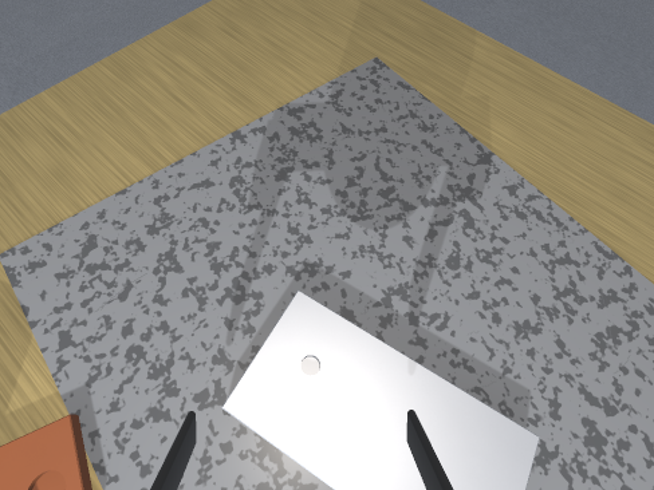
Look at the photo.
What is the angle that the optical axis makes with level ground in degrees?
64
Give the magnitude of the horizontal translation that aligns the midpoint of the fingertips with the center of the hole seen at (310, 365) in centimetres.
2.7
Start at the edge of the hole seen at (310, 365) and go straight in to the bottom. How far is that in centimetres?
0.4
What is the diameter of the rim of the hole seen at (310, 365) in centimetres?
1.0
